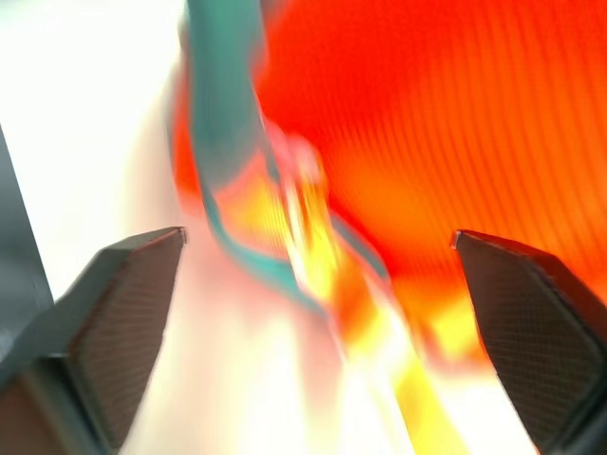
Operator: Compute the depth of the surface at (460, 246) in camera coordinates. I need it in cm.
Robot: around 10.3 centimeters
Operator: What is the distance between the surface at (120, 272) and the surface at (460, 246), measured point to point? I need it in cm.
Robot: around 8.5 centimeters
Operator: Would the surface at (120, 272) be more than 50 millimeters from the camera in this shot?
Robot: yep
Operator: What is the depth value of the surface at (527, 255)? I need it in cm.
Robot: around 7.5 centimeters
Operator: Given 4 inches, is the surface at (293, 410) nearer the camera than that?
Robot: nope
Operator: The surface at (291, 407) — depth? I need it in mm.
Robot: around 169 millimeters
